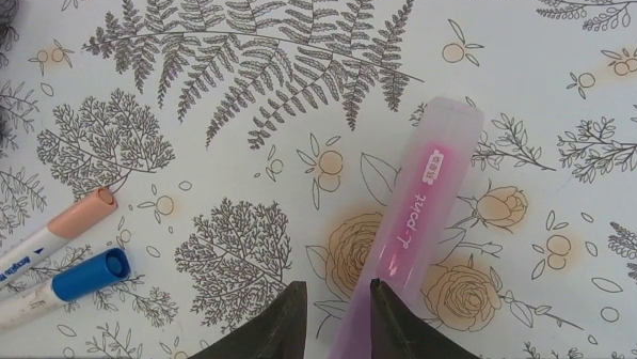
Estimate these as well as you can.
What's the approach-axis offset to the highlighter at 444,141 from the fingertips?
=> Looks like 2.0 in.
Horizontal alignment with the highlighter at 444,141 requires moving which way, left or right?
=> Right, I think.
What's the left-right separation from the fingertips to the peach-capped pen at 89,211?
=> Probably 4.6 in to the left.
